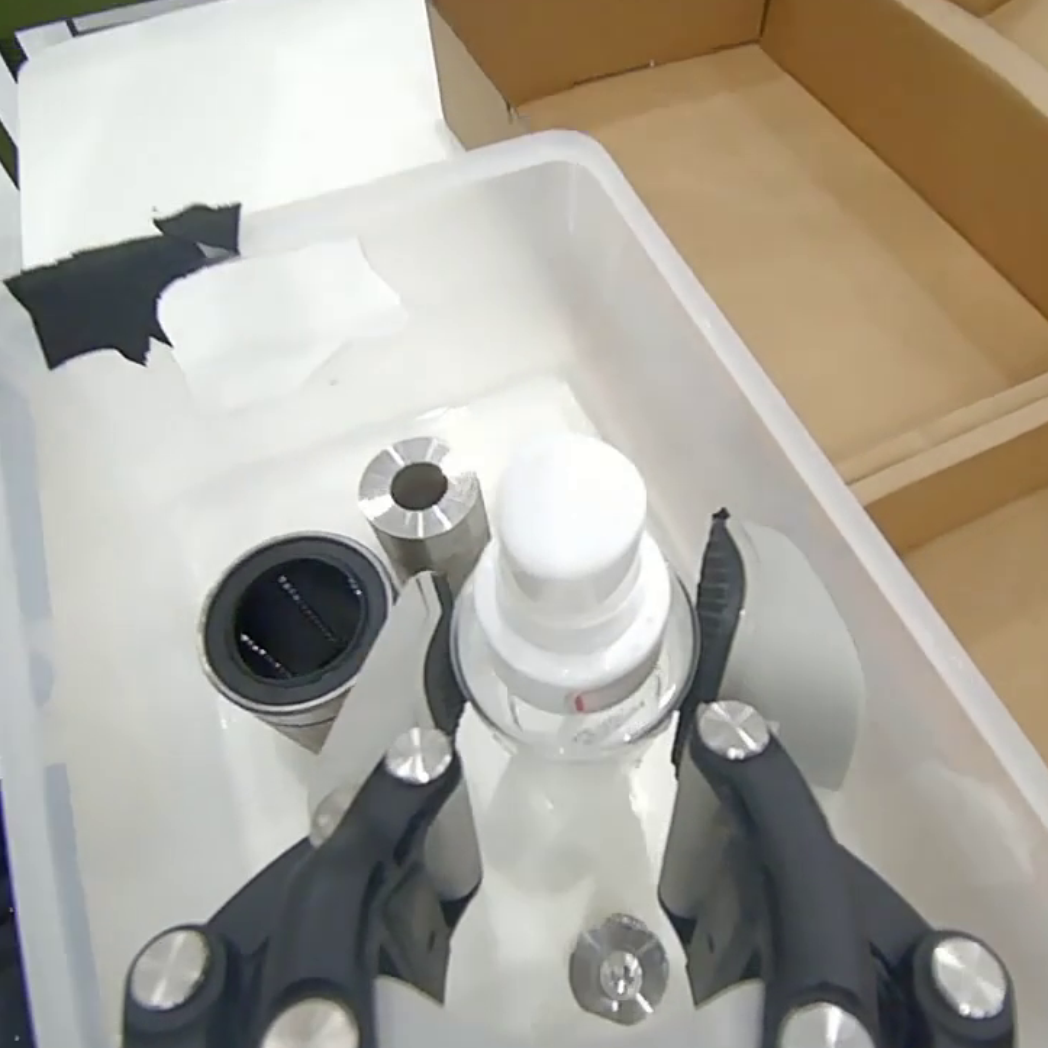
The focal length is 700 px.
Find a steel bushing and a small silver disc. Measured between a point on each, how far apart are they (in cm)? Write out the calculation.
Steel bushing: pixel (421, 509), depth ≈ 22.2 cm
Small silver disc: pixel (619, 969), depth ≈ 17.8 cm
Difference across the image ≈ 13.8 cm
Depth difference = 22.2 - 17.8 = 4.4 cm
Distance = √(difference across the image² + depth difference²) = √(13.8² + 4.4²) = 14.5 cm
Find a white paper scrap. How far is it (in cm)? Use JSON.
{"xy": [283, 319], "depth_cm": 22.5}
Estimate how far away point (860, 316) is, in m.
0.32
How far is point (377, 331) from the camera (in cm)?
24.3
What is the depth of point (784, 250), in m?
0.33
